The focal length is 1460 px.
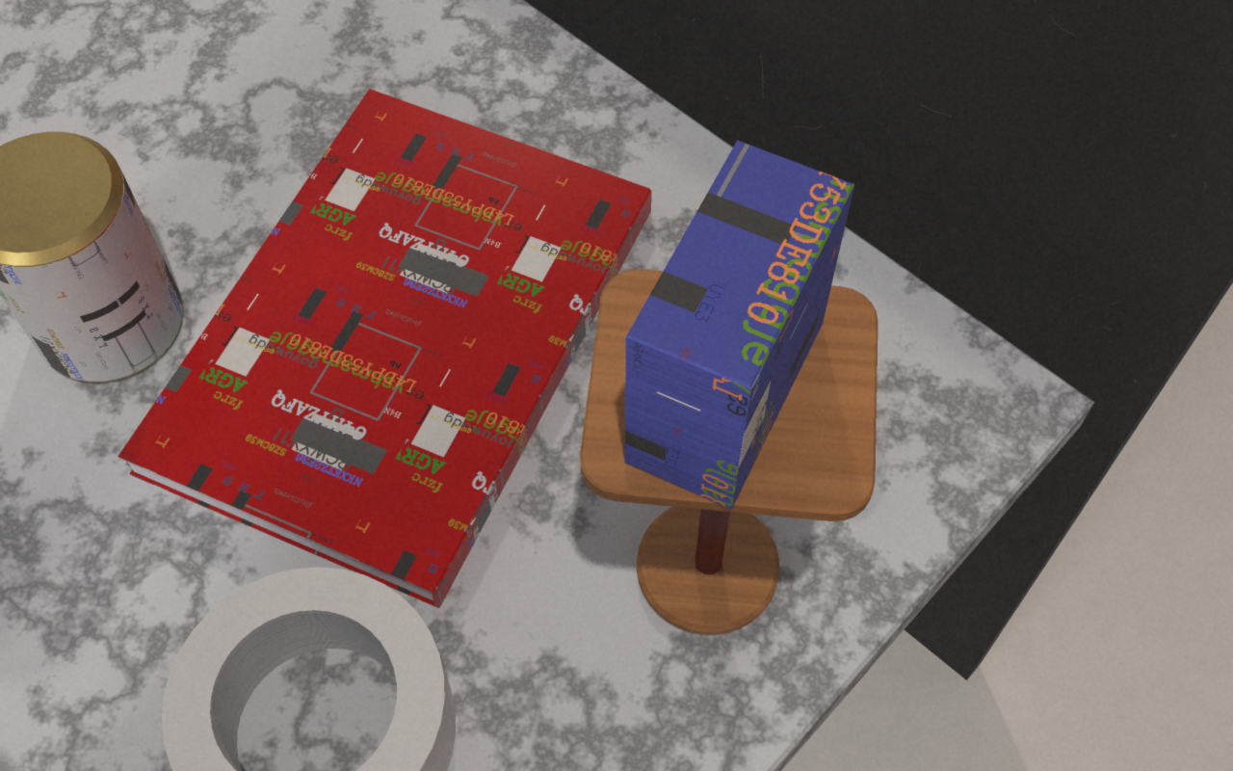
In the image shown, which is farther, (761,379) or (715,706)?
(715,706)

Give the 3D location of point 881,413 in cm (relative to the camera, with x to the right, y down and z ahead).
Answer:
(13.0, 1.4, 71.6)

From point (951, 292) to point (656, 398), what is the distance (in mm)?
548

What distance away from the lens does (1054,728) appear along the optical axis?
1.338 metres

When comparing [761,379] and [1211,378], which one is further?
[1211,378]

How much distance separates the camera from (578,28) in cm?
107.3

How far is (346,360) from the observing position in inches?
27.89

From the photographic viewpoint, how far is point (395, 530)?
0.665 m

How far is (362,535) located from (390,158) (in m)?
0.215

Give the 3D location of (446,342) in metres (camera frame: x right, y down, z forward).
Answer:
(-0.083, -0.021, 0.713)

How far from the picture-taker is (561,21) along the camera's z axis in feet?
3.557

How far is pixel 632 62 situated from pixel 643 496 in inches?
24.02

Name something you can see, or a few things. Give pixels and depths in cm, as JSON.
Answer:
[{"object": "can", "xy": [82, 259], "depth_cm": 64.1}]

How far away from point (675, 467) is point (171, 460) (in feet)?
0.969

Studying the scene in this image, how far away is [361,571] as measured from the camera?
0.674 m

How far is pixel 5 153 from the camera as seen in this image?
657mm

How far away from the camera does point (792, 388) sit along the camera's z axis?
1.721ft

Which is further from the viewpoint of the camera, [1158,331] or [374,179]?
[1158,331]
